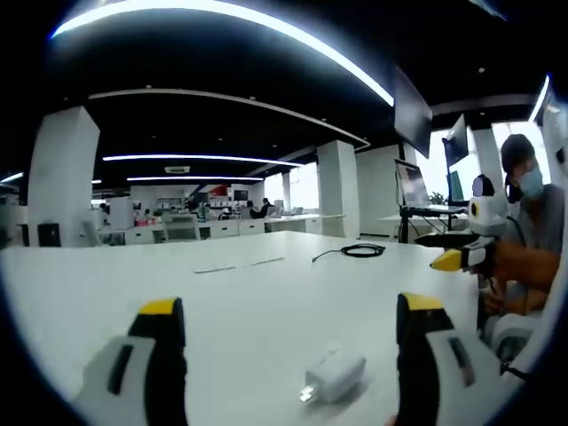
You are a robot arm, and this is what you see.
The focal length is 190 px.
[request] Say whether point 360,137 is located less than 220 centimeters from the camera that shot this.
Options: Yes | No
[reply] No
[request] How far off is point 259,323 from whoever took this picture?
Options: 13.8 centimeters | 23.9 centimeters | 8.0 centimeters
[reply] 23.9 centimeters
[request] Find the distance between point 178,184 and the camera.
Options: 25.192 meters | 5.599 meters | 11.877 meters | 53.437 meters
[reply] 5.599 meters
